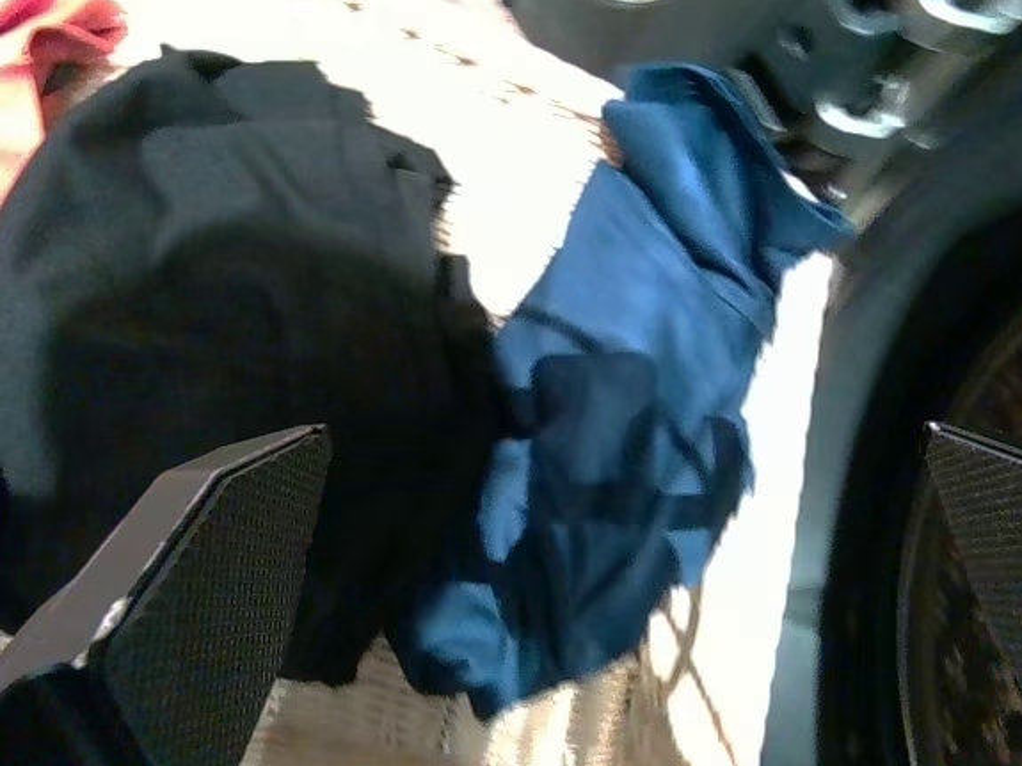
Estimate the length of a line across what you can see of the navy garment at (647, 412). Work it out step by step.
True size ≈ 11.0 cm
Edge pixels: (492, 354), (748, 450)
Size in the image = sqrt((748 - 492)^2 + (450 - 354)^2) = 273 px
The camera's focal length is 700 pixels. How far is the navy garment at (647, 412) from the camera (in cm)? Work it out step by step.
Distance = focal length * true size / size in the image = 700 * 11.0 / 273 = 28.2 cm
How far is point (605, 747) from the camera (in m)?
0.28
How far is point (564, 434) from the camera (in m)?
0.26
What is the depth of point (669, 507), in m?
0.27
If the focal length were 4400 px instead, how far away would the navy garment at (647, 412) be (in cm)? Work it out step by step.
Distance = focal length * true size / size in the image = 4400 * 11.0 / 273 = 177.3 cm
